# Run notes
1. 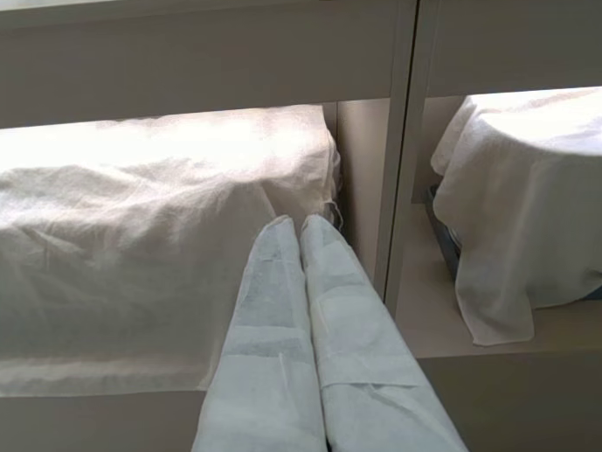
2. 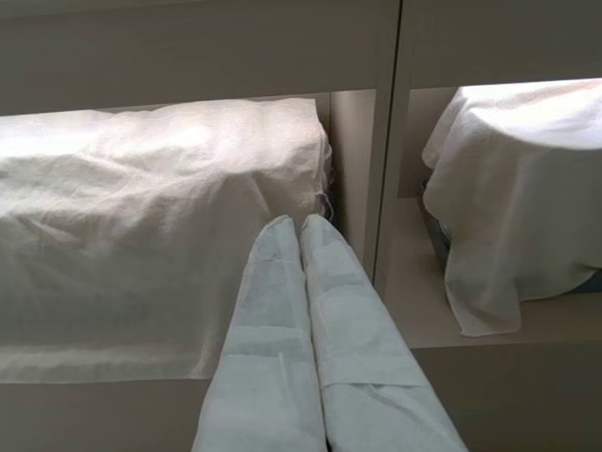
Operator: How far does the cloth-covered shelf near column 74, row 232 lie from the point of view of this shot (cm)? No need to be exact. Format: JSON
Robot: {"value_cm": 75}
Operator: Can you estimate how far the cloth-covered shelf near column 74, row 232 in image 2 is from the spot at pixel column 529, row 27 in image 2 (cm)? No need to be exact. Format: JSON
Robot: {"value_cm": 58}
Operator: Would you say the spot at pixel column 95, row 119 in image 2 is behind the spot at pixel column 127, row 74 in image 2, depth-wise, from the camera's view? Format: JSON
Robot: {"value": true}
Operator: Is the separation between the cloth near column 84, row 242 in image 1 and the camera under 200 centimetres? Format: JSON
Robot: {"value": true}
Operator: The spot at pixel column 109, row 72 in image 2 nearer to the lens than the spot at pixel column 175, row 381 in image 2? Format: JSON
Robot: {"value": true}
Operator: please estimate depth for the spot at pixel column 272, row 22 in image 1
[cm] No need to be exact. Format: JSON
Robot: {"value_cm": 47}
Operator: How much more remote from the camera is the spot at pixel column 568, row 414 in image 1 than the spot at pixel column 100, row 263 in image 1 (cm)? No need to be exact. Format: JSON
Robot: {"value_cm": 16}
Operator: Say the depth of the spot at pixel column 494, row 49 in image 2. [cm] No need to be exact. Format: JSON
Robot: {"value_cm": 53}
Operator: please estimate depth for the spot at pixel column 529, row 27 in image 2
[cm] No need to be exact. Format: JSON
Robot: {"value_cm": 51}
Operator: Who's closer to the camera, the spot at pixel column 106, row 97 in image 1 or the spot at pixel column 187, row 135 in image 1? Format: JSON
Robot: {"value": "spot at pixel column 106, row 97 in image 1"}
